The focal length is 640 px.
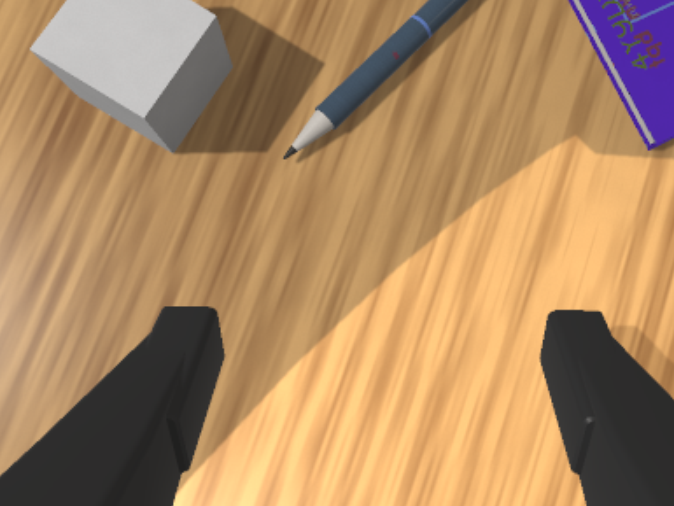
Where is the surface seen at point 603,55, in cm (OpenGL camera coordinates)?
(13.7, 10.2, -31.8)

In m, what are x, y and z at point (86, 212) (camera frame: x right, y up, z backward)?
(-0.113, 0.018, -0.303)

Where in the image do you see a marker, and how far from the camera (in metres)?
[396,51], 0.302 metres

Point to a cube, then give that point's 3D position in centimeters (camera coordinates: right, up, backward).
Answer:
(137, 49), at (-7.8, 8.0, -26.0)

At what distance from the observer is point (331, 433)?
0.963 ft

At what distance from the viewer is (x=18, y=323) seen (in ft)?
0.973

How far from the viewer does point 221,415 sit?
0.294 m

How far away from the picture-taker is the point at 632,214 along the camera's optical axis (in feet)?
1.015

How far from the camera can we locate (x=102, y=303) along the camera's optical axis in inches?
11.75

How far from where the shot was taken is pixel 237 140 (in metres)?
0.309

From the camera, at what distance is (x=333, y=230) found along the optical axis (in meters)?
0.305

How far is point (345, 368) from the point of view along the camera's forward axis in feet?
0.975
